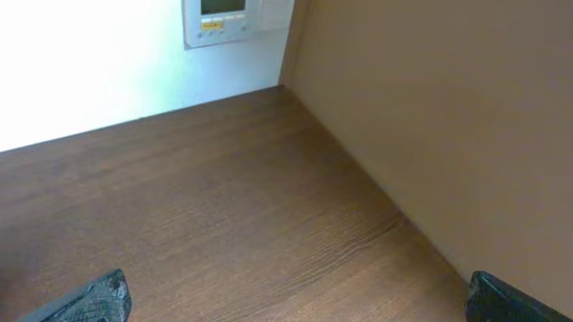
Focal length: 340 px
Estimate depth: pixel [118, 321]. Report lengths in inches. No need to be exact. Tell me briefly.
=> I'd say 4 inches.
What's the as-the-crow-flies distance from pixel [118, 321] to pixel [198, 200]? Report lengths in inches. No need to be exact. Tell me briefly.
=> 18 inches
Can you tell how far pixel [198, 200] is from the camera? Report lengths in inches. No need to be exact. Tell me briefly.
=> 22 inches from the camera.
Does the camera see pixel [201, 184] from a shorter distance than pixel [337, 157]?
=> yes
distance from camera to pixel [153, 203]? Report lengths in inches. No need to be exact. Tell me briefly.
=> It's about 21 inches away.
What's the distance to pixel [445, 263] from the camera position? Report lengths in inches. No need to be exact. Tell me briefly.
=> Estimated at 22 inches.
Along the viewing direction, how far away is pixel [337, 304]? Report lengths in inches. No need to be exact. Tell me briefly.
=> Approximately 19 inches.
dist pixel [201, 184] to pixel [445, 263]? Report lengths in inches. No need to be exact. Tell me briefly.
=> My estimate is 17 inches.
